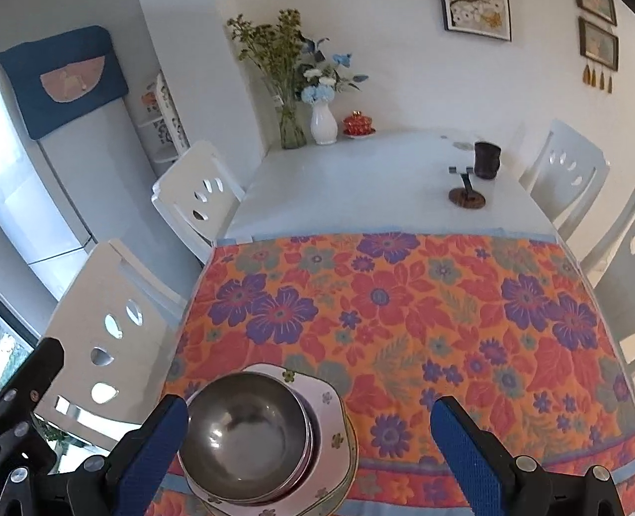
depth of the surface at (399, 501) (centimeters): 24
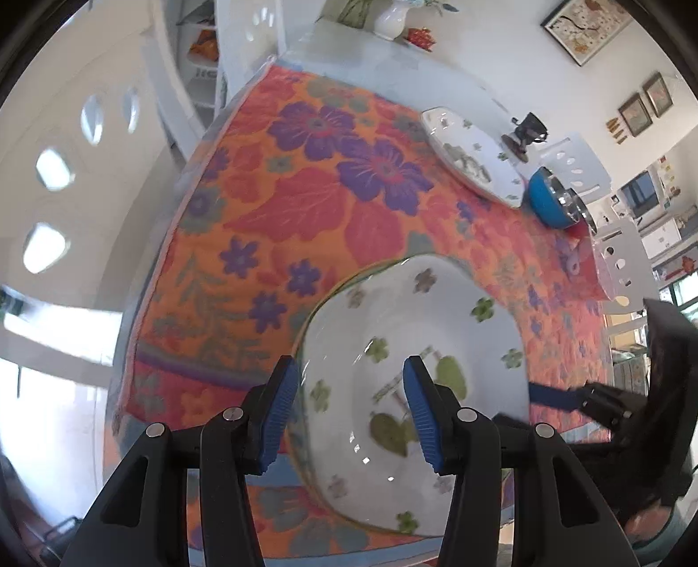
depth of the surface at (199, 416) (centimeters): 13
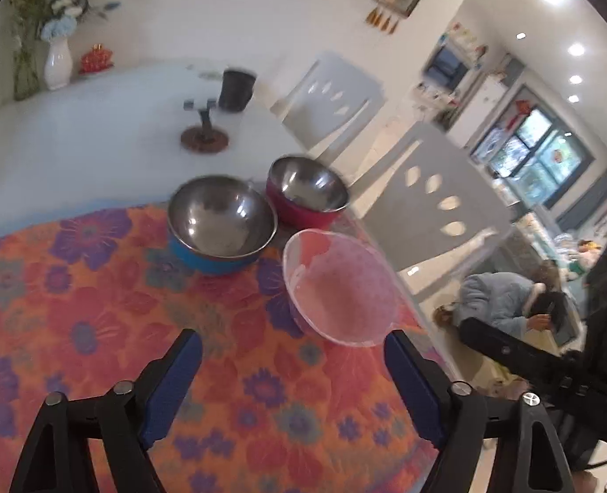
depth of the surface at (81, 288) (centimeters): 22
